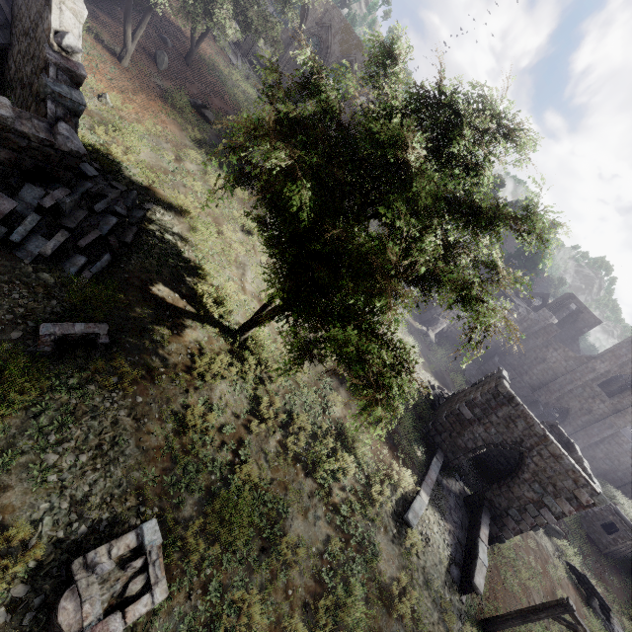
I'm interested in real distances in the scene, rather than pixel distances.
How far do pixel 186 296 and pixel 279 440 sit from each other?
5.80m

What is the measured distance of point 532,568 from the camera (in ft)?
56.4

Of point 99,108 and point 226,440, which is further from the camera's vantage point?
point 99,108

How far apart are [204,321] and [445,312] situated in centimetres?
2311

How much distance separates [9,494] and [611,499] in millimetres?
33905

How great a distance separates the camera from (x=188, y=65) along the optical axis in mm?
21406

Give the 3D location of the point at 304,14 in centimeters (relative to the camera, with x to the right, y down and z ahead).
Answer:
(-113, -3007, 3150)

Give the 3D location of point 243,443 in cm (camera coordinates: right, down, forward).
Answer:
(-214, 378, 934)

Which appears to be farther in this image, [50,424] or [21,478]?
[50,424]

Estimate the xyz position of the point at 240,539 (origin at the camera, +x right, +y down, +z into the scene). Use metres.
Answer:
(-1.87, 5.55, 7.84)

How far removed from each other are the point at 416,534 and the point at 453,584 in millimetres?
2677

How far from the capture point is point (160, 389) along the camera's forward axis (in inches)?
329

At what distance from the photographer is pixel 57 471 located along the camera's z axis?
20.1 feet

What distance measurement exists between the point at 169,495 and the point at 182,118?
18.7 m

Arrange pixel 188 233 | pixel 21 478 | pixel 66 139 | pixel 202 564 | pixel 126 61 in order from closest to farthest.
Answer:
pixel 21 478 < pixel 202 564 < pixel 66 139 < pixel 188 233 < pixel 126 61

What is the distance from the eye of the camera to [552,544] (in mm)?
20156

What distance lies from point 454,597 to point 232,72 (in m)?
36.6

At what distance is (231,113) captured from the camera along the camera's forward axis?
2286cm

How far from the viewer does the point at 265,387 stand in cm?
1131

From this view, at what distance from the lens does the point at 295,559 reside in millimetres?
8516

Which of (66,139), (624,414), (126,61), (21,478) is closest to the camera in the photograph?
(21,478)

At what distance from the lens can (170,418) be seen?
816cm

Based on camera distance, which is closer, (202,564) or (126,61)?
(202,564)
